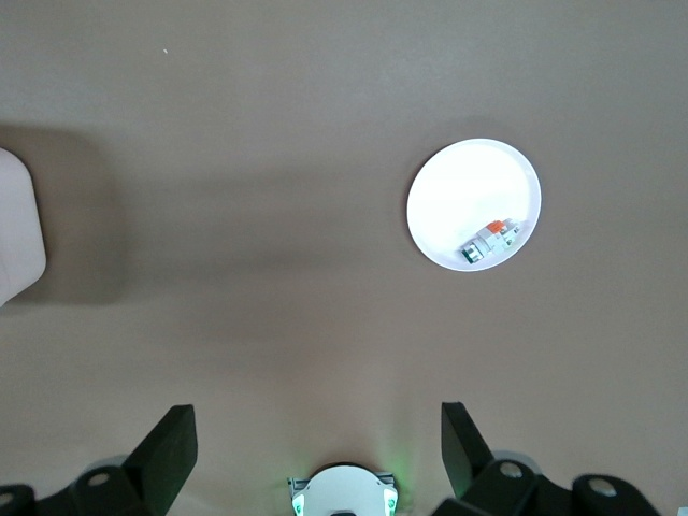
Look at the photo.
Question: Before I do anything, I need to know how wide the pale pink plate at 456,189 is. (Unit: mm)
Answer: 187 mm.

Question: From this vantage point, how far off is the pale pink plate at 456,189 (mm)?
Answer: 575 mm.

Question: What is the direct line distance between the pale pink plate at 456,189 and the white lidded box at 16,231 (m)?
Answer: 0.574 m.

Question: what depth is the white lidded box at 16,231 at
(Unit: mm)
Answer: 520 mm.

